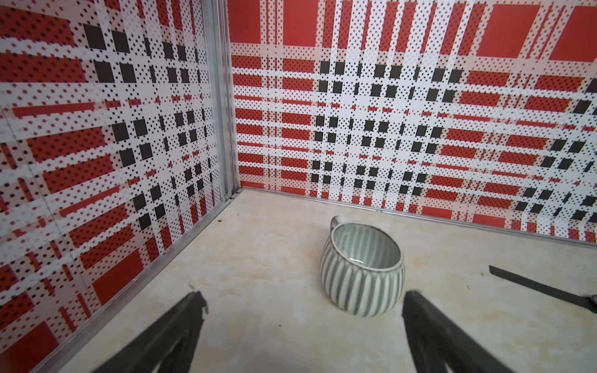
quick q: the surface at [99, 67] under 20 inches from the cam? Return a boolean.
True
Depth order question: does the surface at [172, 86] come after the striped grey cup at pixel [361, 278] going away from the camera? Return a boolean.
True
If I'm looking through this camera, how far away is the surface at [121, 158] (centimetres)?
The depth of the surface at [121, 158] is 29.1 centimetres.
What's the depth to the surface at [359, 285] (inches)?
Along the camera's viewing axis, the surface at [359, 285] is 8.8 inches out.
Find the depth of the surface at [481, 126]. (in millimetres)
From where the picture was taken, the surface at [481, 126] is about 429 millimetres away.
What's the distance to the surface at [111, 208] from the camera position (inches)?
The surface at [111, 208] lies at roughly 11.3 inches from the camera.
